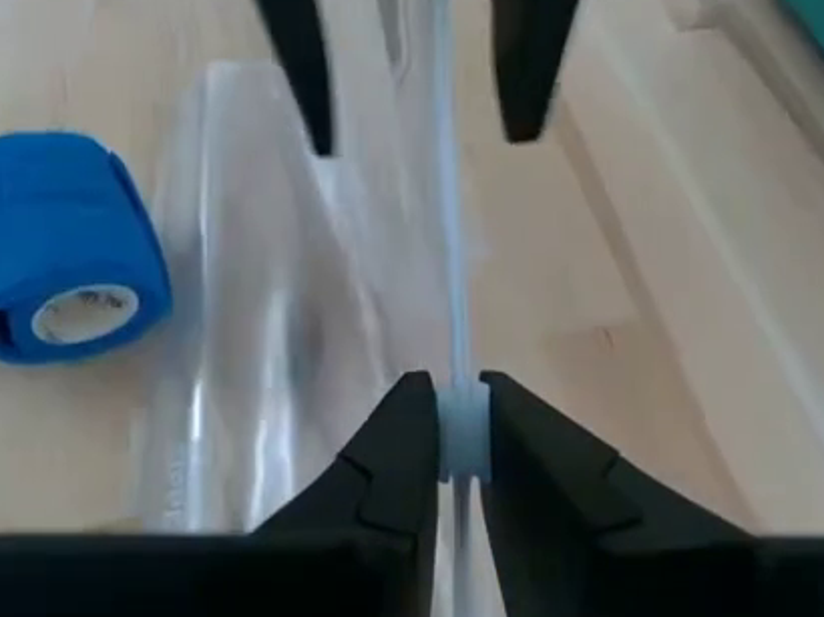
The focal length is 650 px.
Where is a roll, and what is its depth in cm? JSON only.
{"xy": [63, 290], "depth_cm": 17.1}
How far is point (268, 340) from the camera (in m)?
0.217
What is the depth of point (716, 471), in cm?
21.5
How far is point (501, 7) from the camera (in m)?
0.127
